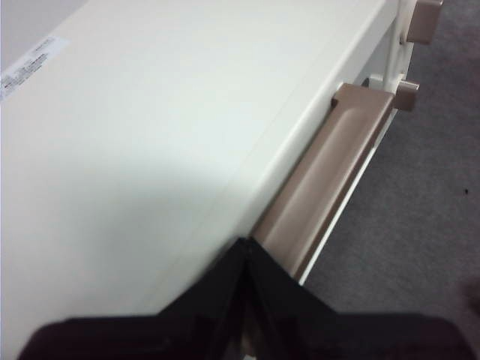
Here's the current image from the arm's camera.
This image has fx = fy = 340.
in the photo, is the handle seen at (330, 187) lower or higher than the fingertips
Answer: Higher.
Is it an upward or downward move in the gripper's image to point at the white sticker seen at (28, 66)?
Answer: Up.
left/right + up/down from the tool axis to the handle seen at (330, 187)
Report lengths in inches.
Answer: Right by 1.3 in, up by 0.8 in.
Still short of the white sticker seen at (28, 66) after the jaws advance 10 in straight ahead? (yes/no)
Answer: No.
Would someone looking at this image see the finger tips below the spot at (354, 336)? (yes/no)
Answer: No.
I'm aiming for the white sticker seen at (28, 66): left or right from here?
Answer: Left.
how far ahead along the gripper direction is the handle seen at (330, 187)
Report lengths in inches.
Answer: 0.9 in.
